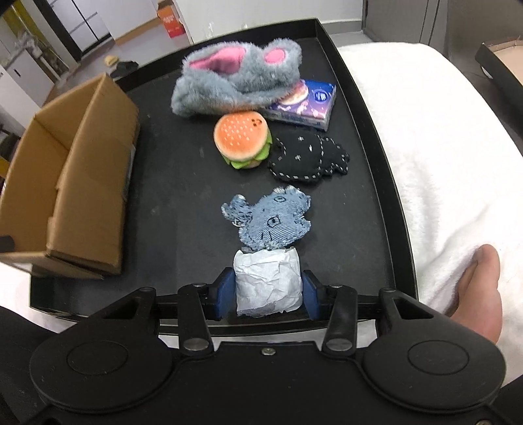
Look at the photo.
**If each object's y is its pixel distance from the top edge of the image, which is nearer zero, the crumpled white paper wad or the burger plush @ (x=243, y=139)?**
the burger plush

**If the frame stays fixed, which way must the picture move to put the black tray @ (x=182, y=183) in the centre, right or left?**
right

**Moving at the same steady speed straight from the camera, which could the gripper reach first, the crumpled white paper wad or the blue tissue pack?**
the crumpled white paper wad

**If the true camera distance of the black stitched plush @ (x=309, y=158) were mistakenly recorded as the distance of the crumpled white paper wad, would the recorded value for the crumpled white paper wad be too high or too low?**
too high

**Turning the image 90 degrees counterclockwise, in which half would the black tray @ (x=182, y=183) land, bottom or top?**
bottom

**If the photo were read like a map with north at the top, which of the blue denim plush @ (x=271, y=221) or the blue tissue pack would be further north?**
the blue tissue pack

